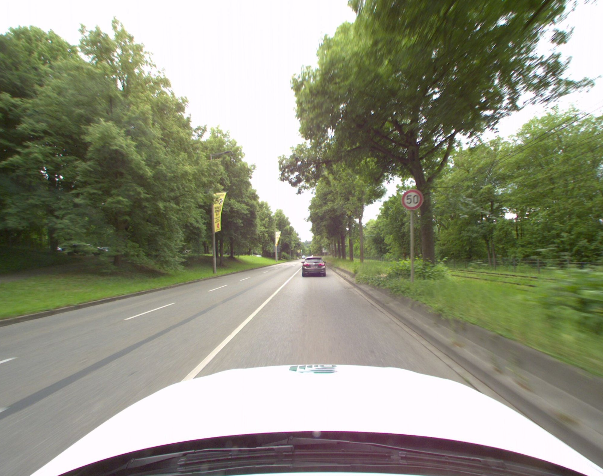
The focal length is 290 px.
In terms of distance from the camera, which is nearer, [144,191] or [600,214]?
[144,191]

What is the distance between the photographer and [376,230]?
77.9 metres

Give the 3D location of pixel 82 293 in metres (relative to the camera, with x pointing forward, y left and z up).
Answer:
(12.01, 8.92, -2.24)

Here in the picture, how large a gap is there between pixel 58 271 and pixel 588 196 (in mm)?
35621

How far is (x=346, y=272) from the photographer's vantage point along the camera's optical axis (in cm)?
2112

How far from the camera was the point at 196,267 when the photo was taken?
1194 inches

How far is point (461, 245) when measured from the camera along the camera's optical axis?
3744 centimetres

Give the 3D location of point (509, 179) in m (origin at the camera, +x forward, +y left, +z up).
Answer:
(24.26, -17.47, 4.82)

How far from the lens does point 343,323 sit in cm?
637

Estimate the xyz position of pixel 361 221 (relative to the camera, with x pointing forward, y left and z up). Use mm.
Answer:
(28288, -5864, 1493)

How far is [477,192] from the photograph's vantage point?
92.1 ft

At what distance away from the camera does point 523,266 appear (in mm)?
22923

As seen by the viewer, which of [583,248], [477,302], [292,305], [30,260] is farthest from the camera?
[30,260]

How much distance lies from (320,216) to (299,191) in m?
19.7

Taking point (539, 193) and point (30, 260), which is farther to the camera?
point (539, 193)

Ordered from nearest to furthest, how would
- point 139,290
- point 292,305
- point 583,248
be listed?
point 292,305, point 139,290, point 583,248

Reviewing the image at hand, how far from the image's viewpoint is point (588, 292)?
408 cm

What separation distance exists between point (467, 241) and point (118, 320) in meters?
34.1

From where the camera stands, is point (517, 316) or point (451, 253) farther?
point (451, 253)

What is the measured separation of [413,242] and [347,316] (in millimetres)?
50773

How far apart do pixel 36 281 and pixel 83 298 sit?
504 cm

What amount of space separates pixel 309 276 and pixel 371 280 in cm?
947

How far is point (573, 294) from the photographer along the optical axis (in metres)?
3.87
